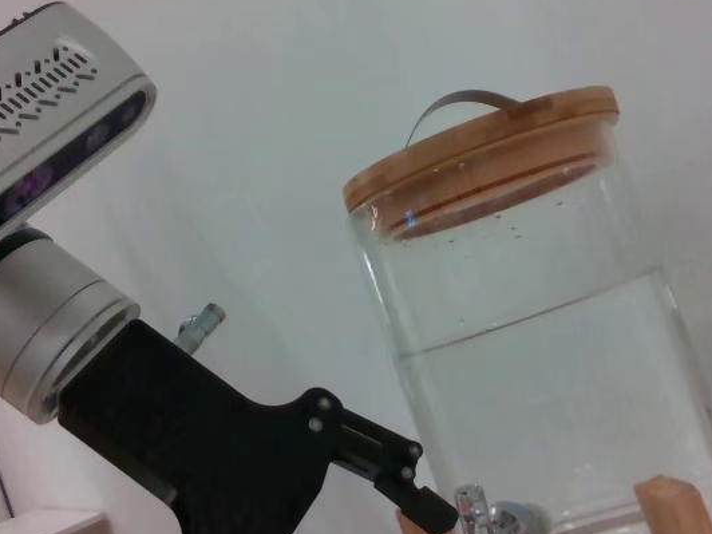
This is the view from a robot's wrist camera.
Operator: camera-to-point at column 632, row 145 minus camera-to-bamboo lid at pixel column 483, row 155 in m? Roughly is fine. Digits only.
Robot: 0.17
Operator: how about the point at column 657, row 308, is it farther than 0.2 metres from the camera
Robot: Yes
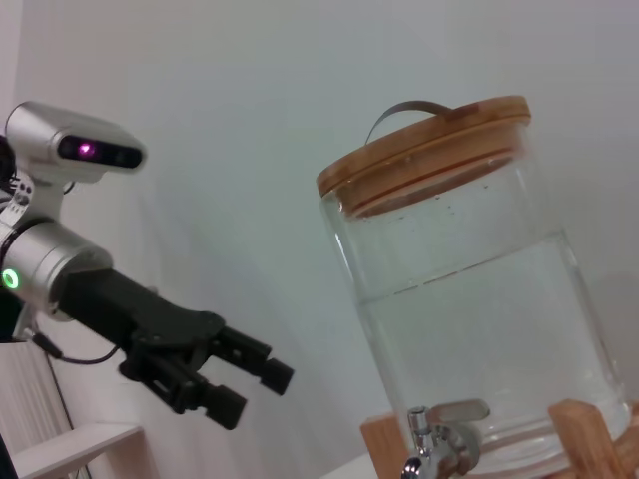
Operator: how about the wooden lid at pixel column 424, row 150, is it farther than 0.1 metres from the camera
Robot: Yes
